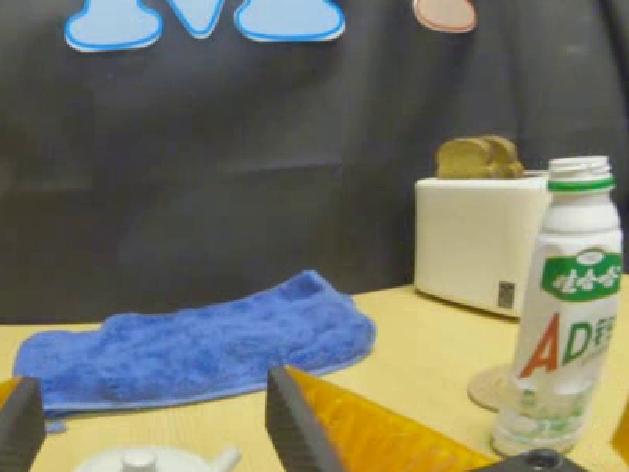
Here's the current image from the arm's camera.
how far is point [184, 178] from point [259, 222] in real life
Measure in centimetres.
They're about 11.4 cm apart.
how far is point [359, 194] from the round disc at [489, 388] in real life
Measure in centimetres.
They're about 36.3 cm apart.
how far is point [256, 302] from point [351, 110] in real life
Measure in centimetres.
They're about 30.3 cm apart.
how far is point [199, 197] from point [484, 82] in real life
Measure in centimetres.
They're about 49.0 cm apart.
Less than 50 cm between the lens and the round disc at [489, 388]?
Yes
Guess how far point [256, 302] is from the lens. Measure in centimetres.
It's 58.0 cm away.
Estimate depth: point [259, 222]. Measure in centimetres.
The depth is 63.3 cm.
